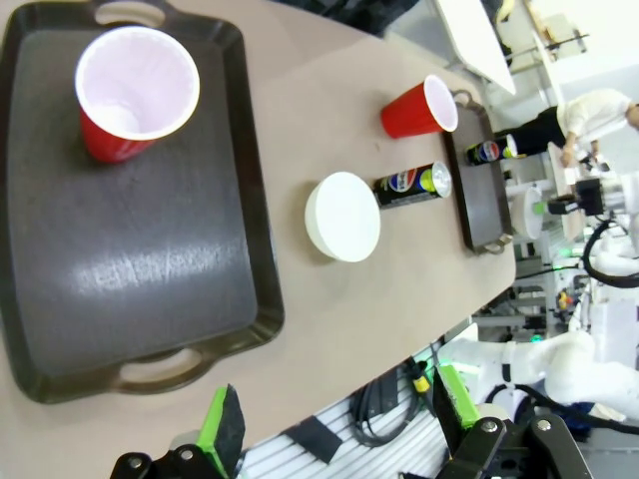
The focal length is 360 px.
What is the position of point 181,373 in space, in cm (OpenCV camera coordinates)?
(-13.3, 12.4, 31.7)

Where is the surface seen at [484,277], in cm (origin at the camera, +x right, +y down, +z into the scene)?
(40.4, 8.0, 81.9)

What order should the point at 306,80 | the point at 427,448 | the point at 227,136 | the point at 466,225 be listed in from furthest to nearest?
the point at 427,448
the point at 466,225
the point at 306,80
the point at 227,136

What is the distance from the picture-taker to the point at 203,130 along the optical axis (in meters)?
0.375

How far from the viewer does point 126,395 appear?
0.954 ft

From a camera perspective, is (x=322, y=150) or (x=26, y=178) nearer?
(x=26, y=178)

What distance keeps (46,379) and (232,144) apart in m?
0.317

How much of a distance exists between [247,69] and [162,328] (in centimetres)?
30.8

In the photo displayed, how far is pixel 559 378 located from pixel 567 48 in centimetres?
392.7

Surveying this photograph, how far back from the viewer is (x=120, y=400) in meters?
0.286

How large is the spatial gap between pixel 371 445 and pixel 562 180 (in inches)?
83.28

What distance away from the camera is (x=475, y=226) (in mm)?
807

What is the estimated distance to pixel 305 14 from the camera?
50.6cm

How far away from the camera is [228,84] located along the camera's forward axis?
0.400 metres

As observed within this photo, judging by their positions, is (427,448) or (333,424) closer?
(333,424)

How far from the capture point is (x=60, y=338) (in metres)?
0.256

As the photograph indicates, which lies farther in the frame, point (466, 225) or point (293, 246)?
point (466, 225)

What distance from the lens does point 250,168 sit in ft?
1.294

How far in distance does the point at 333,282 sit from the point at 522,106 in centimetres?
393.9

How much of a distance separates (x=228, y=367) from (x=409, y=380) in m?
0.577

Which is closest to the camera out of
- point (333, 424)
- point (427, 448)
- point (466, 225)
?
point (333, 424)

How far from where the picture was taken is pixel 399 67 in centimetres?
67.2

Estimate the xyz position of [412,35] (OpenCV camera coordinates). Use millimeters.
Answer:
(745, -1667, 2483)
